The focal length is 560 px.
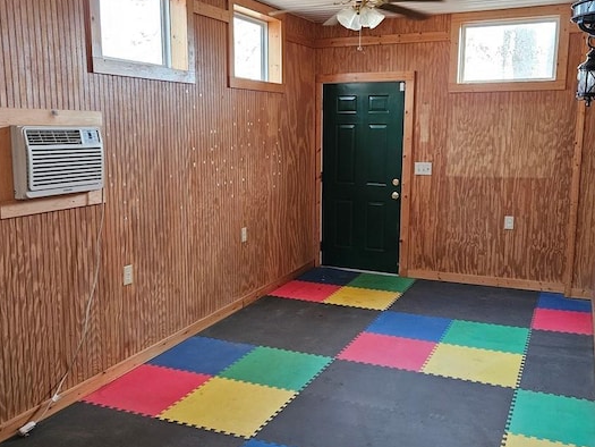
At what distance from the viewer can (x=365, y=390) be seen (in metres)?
3.46

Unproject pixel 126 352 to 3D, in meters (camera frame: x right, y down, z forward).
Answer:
(-1.14, 0.85, 3.75)

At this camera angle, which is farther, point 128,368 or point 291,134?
point 291,134

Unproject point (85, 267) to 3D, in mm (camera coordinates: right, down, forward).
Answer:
(-1267, 260, 3362)

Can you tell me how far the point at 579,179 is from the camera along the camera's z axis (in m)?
5.16

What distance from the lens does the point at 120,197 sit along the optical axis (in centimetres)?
358

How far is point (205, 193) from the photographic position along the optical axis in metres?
4.45

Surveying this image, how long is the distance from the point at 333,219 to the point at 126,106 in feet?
10.7

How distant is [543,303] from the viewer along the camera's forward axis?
5142 mm

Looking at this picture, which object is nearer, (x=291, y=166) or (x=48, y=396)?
(x=48, y=396)

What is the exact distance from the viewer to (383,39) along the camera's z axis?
228 inches

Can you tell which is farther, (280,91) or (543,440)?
(280,91)

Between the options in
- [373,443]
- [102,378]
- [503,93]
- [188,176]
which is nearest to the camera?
[373,443]

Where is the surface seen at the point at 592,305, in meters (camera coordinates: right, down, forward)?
(2.66, 0.74, 5.02)

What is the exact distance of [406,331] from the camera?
14.6ft

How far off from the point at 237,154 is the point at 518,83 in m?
2.77

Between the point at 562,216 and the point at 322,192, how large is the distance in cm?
251

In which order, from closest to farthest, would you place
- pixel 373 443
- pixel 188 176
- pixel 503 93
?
1. pixel 373 443
2. pixel 188 176
3. pixel 503 93

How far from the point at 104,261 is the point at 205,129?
55.0 inches

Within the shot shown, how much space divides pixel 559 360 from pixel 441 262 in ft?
6.92

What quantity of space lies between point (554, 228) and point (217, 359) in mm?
3493

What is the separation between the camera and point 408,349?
4.08 meters

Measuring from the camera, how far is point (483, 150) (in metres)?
5.54
